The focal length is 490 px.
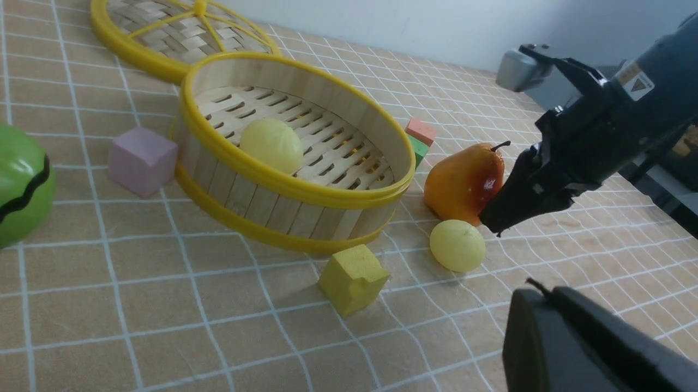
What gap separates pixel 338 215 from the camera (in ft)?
1.28

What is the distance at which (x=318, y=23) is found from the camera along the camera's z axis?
80.3 centimetres

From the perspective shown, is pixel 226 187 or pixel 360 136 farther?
pixel 360 136

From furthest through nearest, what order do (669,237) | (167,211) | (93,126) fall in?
(669,237)
(93,126)
(167,211)

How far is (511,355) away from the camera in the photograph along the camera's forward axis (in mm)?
111

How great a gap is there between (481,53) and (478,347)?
0.79 metres

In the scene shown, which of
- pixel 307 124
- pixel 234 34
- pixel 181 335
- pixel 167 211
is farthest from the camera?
pixel 234 34

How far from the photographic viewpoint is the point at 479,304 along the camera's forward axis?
45.5cm

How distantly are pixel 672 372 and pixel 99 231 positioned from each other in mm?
337

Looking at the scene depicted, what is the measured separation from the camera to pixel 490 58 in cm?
107.3

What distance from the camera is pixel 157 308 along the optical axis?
308 mm

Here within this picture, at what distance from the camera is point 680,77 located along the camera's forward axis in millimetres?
325

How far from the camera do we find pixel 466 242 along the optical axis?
1.524 feet

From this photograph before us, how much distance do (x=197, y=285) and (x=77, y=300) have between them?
0.234ft

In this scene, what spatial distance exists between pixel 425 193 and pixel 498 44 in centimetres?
65.9

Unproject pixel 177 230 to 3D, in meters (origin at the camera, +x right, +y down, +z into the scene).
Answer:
(-0.129, 0.021, 0.365)

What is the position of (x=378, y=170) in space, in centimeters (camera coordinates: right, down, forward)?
(2.7, -3.3, 50.2)

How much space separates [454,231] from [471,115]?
0.42m

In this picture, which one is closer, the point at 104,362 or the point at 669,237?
the point at 104,362

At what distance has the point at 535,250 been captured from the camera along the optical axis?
574 mm

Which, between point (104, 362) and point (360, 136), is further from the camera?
point (360, 136)

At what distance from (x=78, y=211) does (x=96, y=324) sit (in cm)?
9.5

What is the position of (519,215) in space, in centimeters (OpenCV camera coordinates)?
(14.5, 1.2, 42.5)
